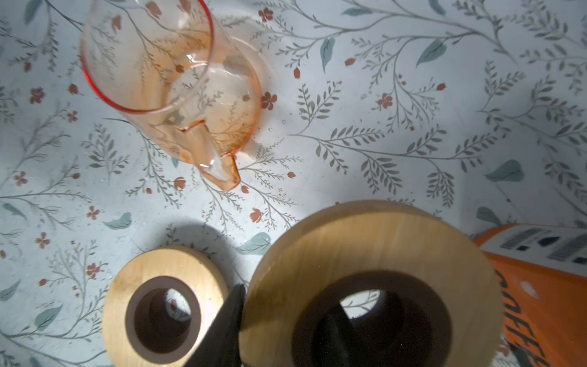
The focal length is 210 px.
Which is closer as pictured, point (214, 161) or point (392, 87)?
point (214, 161)

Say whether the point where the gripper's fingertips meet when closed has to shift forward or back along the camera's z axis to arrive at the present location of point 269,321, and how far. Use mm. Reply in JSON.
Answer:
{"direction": "back", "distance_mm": 20}

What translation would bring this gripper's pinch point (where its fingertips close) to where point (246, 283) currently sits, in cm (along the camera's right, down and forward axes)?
(-3.1, 3.7, 8.8)

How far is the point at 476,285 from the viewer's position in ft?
0.24

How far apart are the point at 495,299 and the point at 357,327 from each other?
54 mm

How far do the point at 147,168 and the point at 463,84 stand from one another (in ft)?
0.99

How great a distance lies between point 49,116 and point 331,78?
282 mm

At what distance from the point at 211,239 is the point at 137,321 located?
0.08m

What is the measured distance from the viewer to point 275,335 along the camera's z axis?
2.97 inches

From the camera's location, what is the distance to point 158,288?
161mm

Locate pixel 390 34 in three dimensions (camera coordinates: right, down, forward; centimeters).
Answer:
(10.1, -12.7, 19.3)

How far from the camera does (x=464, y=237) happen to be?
6.9 centimetres

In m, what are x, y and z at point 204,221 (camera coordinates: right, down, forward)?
(-0.072, 0.036, 0.190)

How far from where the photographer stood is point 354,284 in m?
0.07

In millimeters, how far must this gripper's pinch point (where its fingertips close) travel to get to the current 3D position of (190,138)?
95

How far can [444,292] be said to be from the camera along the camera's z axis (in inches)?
2.84

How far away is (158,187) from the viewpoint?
0.20 metres

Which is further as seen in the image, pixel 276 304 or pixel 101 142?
pixel 101 142

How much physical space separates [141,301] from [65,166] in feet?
0.49

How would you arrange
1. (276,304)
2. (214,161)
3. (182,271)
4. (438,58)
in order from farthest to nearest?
(438,58) → (182,271) → (214,161) → (276,304)

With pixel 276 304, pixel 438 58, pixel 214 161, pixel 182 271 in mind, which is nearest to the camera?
pixel 276 304

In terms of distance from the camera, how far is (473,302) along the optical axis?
0.240 feet

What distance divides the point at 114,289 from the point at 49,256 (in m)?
0.10

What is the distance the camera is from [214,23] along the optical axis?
0.364ft

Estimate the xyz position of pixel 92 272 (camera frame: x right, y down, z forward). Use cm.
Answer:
(-17.8, 8.2, 19.2)

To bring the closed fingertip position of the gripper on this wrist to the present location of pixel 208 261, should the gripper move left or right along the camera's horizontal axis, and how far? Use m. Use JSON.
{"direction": "left", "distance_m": 0.059}

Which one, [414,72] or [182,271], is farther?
[414,72]
